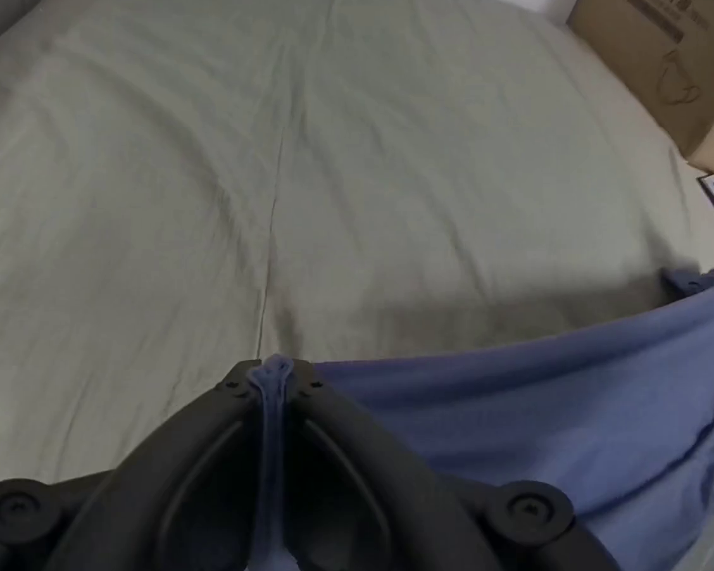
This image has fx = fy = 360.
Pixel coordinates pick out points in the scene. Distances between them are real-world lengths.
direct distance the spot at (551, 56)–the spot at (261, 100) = 653 millimeters.
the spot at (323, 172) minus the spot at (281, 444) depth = 205 millimeters.
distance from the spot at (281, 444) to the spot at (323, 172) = 249 millimeters.
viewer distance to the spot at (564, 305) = 303 millimeters.
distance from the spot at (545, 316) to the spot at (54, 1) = 942 millimeters.
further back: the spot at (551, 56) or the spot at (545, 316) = The spot at (551, 56).
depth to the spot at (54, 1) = 365 millimeters.
